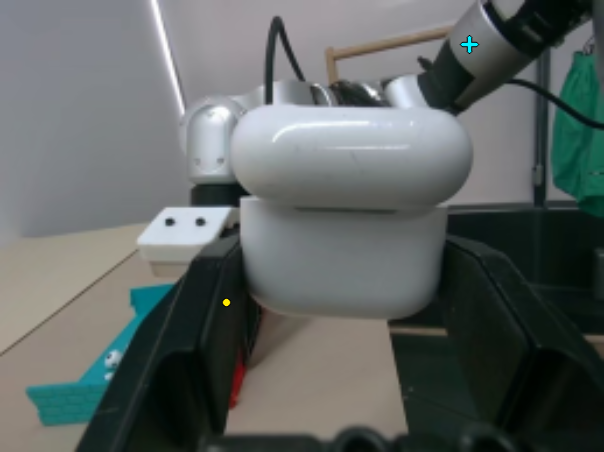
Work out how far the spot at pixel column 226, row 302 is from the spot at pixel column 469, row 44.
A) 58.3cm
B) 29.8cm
B)
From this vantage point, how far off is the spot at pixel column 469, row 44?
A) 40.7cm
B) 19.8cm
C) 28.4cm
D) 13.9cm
C)
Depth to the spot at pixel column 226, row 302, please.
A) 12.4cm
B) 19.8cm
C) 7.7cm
C)
